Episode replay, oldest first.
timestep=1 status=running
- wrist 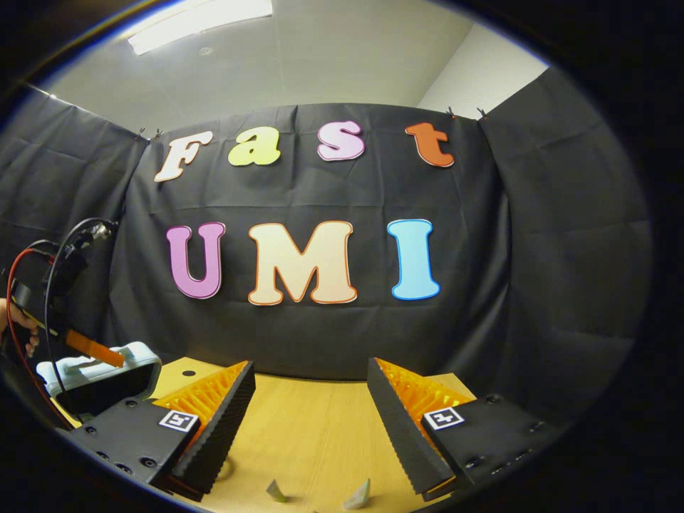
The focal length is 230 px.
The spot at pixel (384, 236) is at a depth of 798 mm.
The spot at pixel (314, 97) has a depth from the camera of 1918 mm.
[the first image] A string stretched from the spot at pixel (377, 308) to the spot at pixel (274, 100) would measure 2579 mm.
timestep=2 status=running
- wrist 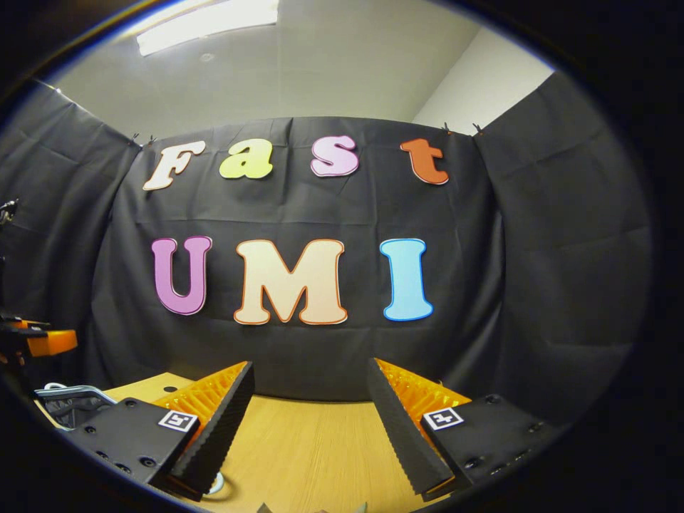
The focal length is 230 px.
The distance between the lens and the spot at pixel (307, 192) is 821 mm.
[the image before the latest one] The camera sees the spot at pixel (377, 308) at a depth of 752 mm.
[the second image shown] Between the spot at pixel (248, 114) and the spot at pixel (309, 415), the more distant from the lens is the spot at pixel (248, 114).
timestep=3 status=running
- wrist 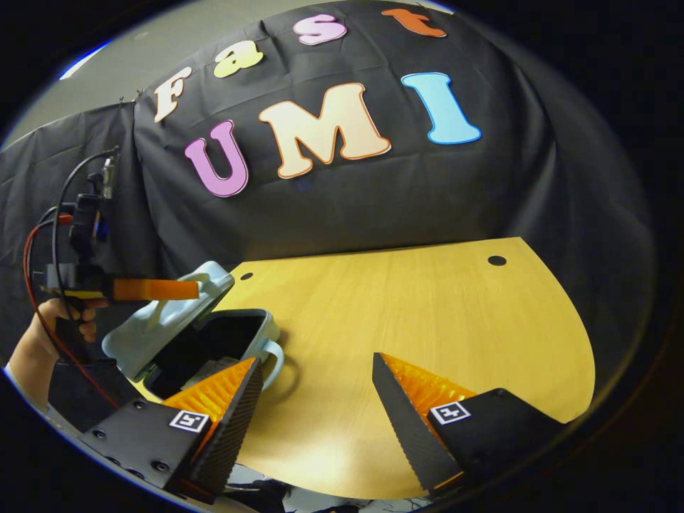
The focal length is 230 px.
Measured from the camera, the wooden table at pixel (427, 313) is 464 mm away.
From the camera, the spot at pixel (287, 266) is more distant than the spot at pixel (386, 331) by 397 mm.
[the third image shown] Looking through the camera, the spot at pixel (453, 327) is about 407 mm away.
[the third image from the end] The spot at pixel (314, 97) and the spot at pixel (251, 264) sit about 2323 mm from each other.
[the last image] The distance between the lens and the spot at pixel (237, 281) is 804 mm.
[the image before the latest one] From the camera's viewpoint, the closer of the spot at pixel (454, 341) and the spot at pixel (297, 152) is the spot at pixel (454, 341).
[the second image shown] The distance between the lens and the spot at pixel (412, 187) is 851 mm.
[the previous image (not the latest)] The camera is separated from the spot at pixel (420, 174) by 869 mm.
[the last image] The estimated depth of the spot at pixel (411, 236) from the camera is 749 mm.
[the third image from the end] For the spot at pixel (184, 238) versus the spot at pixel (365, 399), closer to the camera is the spot at pixel (365, 399).
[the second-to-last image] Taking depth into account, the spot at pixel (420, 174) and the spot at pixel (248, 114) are 2226 mm apart.
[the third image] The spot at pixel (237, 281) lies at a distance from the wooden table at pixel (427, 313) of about 679 mm.
